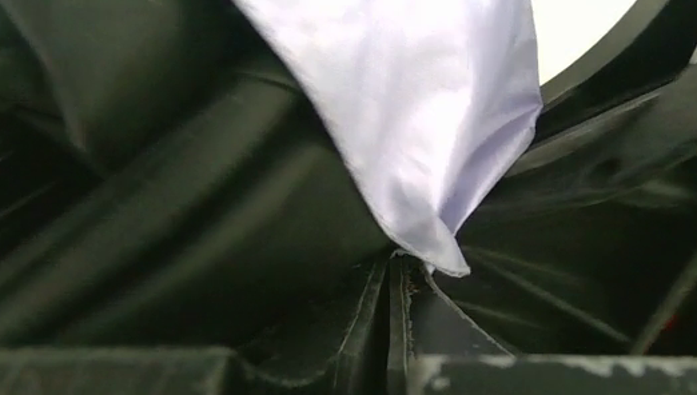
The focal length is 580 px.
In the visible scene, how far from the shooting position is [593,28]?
30.0 centimetres

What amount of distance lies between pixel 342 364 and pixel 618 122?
90 mm

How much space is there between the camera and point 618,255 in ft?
0.45

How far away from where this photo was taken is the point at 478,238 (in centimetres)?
14.5

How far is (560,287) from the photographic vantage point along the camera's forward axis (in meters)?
0.14

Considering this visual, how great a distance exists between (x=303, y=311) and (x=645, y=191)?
2.94 inches

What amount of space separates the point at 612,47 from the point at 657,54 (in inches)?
0.46

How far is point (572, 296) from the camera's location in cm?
14.3

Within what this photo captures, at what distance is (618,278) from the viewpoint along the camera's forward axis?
0.455 feet

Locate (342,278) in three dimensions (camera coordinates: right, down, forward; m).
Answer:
(-0.001, 0.015, 0.109)

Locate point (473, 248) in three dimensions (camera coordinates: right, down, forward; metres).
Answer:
(0.032, 0.013, 0.147)

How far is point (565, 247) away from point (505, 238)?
15mm

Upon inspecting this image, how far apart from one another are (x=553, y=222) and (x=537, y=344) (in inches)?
1.36

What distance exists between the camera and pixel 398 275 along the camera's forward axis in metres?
0.11

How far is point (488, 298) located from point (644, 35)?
8.0 cm

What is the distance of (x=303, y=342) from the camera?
8.2 cm

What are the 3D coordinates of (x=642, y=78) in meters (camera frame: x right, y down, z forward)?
(0.079, -0.032, 0.146)

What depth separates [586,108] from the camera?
0.15m
